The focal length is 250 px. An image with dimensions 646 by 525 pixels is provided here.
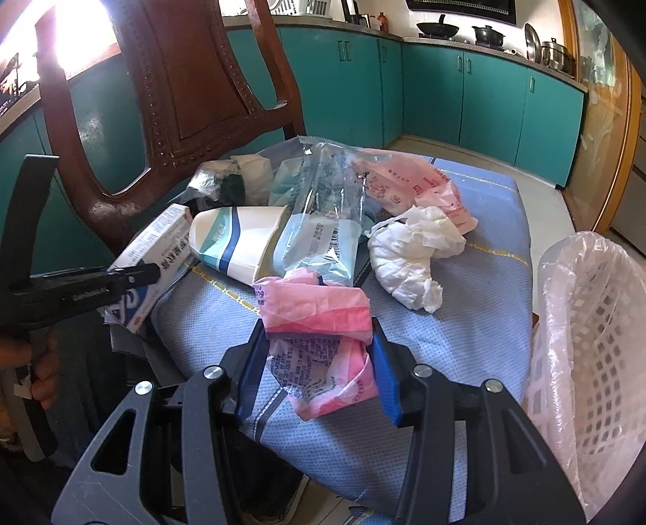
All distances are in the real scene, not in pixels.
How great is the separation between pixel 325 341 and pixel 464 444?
0.110m

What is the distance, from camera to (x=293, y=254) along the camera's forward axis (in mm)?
175

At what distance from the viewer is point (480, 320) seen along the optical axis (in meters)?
0.151

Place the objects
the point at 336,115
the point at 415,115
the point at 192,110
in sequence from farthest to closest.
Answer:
the point at 415,115 → the point at 336,115 → the point at 192,110

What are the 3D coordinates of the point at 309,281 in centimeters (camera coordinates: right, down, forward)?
(-0.5, 1.0, 12.1)

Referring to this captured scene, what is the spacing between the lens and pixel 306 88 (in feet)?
2.448

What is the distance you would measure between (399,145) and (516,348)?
5.420 feet

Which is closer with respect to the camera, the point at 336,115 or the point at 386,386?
the point at 386,386

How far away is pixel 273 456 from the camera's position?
0.116 m

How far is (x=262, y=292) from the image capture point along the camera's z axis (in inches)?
4.26

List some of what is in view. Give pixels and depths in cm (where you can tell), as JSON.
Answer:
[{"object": "chair cushion", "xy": [444, 343], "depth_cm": 14.6}, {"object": "lined basket", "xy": [597, 323]}, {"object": "pink wrapper", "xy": [318, 323], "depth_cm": 10.3}]

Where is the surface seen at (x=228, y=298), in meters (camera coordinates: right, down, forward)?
(-0.079, 0.031, 0.203)

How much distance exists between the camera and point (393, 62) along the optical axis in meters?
1.124

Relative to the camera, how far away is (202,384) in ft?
0.218

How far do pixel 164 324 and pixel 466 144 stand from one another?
1.842 meters

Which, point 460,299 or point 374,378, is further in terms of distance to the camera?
point 460,299

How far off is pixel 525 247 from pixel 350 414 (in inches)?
9.03

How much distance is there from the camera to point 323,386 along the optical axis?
10.4cm
